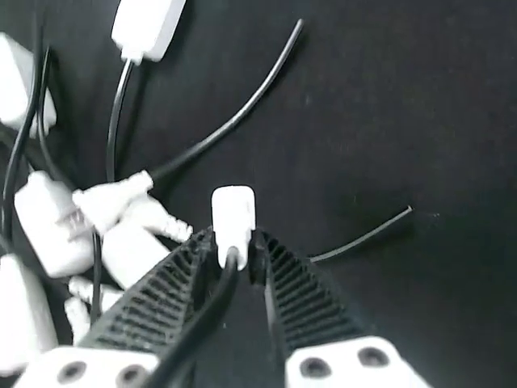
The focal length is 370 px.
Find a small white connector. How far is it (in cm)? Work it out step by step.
Pixel: (233, 212)
Edge pixels: (212, 227), (255, 227)
Apparent size = 255 - 212 = 43 px
True size ~ 1.6 cm
Depth = focal length * true size / apparent size = 370 * 1.6 / 43 = 13.8 cm
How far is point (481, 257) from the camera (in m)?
0.197
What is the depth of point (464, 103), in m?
0.211
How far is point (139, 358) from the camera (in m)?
0.075
